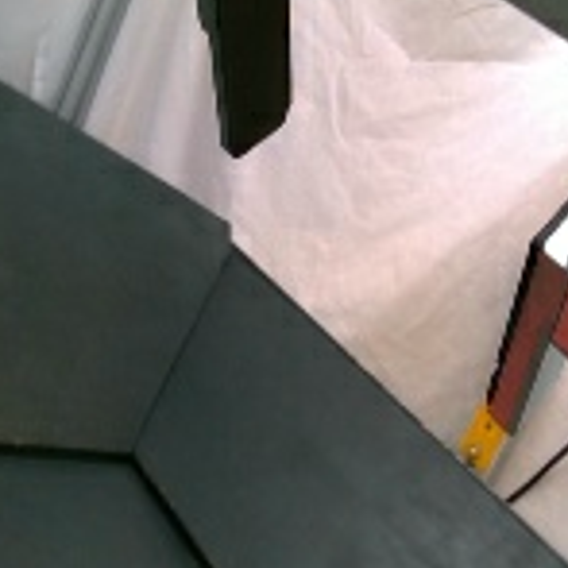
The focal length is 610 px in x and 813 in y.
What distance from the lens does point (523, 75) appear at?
66.9 centimetres

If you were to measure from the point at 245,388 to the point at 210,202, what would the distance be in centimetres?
32.1

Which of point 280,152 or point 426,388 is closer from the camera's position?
point 426,388

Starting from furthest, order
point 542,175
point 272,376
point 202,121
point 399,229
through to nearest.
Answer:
point 202,121 → point 399,229 → point 542,175 → point 272,376

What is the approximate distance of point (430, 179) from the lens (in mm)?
676

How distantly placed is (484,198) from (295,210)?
0.234m

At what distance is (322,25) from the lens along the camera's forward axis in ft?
2.677

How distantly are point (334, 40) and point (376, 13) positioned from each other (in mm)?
59

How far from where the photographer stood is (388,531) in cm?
46.4

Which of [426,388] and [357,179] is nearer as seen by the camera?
[426,388]

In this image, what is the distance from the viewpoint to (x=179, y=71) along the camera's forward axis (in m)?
0.956

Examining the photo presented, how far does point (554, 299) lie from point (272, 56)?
8.5 cm

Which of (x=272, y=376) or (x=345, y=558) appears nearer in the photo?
(x=345, y=558)

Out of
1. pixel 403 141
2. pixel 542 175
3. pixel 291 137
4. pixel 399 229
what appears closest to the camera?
pixel 542 175

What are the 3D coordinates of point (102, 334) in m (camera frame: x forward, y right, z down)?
(0.515, -0.150, 0.032)

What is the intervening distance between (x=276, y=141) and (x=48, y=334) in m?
0.404

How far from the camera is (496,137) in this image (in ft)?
2.147

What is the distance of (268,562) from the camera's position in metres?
0.453

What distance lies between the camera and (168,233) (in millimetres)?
600

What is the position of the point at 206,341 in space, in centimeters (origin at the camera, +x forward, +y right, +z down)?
(59.3, -7.4, 4.3)

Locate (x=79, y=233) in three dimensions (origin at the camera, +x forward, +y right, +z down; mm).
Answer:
(513, -166, -30)

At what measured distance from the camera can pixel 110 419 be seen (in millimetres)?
507

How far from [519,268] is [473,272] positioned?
0.046 m
